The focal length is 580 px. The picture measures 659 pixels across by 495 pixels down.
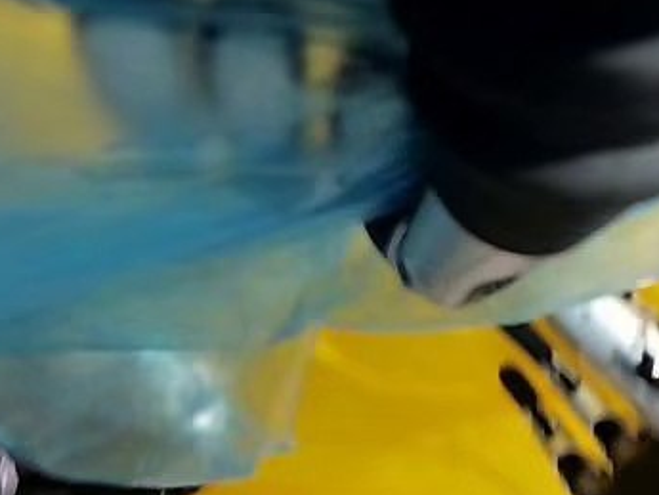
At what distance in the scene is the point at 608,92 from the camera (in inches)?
2.00

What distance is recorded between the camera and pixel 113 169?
103 millimetres

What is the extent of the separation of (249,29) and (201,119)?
0.71 inches

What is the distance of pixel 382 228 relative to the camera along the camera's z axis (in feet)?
0.343

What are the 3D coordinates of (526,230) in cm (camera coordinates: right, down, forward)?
(2.5, -0.2, 7.2)

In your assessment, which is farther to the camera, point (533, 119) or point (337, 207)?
point (337, 207)

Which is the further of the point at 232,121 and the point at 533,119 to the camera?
the point at 232,121

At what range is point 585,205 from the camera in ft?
0.206

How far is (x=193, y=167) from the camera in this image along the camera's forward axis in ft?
0.333

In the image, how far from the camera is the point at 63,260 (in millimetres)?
118

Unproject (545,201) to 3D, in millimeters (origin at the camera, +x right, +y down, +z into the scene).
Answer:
(24, -5, 64)

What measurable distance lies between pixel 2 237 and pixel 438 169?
8.5cm

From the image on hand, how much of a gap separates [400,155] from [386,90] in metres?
0.012

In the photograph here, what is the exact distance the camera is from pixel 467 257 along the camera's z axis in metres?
0.084

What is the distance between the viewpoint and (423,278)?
97 millimetres

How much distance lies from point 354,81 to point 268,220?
34 millimetres

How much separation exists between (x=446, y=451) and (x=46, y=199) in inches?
11.02

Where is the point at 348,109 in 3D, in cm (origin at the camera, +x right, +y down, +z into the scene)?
(0.3, -2.1, 8.9)

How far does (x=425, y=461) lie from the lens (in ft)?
1.097

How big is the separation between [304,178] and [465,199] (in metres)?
0.035
